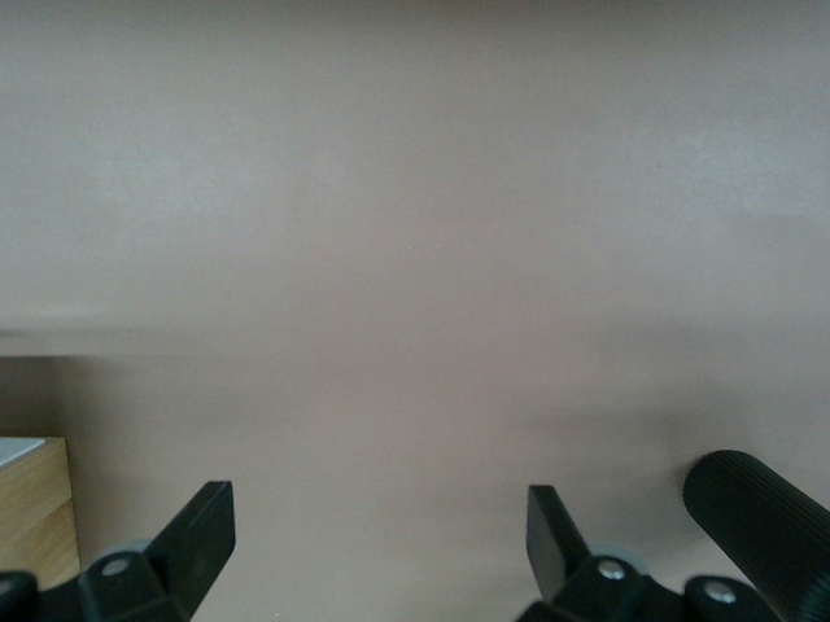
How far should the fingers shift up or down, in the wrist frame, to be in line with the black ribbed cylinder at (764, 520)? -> 15.2 centimetres down.
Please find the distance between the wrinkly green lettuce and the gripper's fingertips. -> Not visible.
